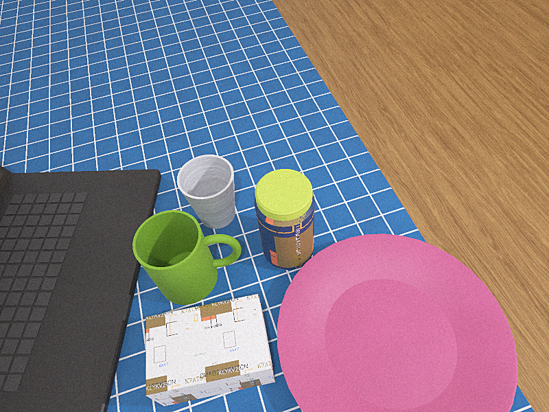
Looking through the camera, the box seen at 206,351 is about 15.4 in away.
By my estimate, the mug seen at 172,247 is 19.8 in from the camera.
The camera depth at the surface at 333,318 is 18.1 in.
The actual distance between the mug seen at 172,247 and the jar seen at 285,218 is close to 6.8 in.
From where the picture was taken, the plate seen at 394,332 is about 17.6 in away.
Measured from the camera, the farther of the jar seen at 285,218 and the surface at 160,117 is the surface at 160,117.
